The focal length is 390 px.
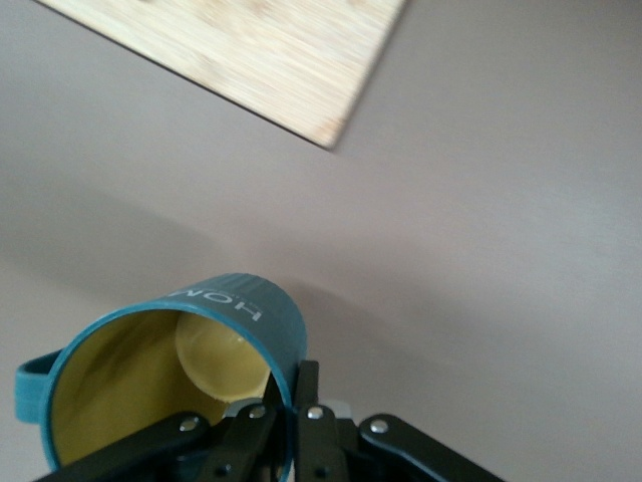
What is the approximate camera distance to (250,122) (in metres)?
0.280

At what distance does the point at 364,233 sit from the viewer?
11.49 inches

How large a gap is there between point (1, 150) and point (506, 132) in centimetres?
37.2

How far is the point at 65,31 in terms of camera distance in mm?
272

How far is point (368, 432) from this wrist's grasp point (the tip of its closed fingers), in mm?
62

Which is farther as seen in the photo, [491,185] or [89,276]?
[89,276]

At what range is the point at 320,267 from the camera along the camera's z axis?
29.7 centimetres

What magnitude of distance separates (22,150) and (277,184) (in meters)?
0.193

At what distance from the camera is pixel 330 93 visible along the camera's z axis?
26.5cm

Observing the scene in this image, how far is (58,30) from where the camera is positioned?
0.893ft

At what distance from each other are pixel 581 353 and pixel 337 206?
22.5cm

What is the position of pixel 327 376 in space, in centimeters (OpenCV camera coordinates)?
(0.3, 10.8, 31.3)

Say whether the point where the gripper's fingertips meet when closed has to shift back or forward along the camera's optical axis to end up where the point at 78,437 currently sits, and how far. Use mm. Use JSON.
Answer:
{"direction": "back", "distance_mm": 23}

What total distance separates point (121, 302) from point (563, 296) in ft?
1.130

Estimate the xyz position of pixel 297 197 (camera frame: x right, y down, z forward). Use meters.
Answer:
(-0.019, -0.033, 0.288)

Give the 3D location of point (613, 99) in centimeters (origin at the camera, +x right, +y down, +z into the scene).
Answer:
(20.4, -10.0, 27.0)

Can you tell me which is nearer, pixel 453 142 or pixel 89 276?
pixel 453 142

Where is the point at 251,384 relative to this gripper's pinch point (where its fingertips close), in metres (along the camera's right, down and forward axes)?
(-0.029, 0.019, 0.051)

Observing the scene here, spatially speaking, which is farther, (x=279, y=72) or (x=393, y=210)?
(x=393, y=210)

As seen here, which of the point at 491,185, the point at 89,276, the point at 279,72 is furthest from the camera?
the point at 89,276

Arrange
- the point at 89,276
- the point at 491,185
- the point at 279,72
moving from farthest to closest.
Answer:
the point at 89,276 → the point at 491,185 → the point at 279,72

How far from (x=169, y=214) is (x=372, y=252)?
0.157 meters

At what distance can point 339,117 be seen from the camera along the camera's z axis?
10.52 inches

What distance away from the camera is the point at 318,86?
0.866ft

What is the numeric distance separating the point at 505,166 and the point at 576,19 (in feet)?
0.348

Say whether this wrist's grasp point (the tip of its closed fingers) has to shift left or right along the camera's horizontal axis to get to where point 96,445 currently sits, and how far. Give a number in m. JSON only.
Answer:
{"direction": "left", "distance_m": 0.076}

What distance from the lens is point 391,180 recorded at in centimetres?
28.4
